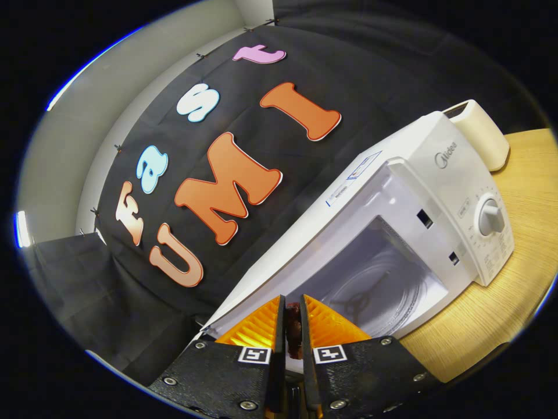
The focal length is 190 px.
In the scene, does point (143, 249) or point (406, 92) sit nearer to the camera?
point (406, 92)

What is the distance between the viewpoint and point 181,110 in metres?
0.649

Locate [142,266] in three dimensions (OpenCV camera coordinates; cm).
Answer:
(-65.0, 29.8, 66.2)

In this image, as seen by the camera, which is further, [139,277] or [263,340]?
[139,277]

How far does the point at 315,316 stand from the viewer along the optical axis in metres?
0.091

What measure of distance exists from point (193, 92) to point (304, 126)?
0.584 m

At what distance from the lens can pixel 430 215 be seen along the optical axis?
0.121 meters

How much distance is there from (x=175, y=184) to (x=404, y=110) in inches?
37.29

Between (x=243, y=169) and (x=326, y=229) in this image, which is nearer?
(x=326, y=229)

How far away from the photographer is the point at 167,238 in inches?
26.35

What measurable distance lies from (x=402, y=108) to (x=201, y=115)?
0.786 metres

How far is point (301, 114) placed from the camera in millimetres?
560

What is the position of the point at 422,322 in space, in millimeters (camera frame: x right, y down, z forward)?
(201, 182, 155)

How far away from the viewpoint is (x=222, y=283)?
2.153 ft

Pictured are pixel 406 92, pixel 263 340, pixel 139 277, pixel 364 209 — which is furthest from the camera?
pixel 139 277

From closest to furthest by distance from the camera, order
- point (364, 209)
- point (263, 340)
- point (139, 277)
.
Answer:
1. point (263, 340)
2. point (364, 209)
3. point (139, 277)

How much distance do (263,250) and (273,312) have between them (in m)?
0.538

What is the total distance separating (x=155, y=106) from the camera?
68.9cm

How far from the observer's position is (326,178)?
0.569 meters

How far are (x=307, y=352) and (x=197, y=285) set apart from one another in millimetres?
757

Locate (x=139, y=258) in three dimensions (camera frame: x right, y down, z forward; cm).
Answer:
(-67.0, 25.6, 66.8)

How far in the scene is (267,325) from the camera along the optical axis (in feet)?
0.280

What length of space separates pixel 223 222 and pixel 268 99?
0.541 metres
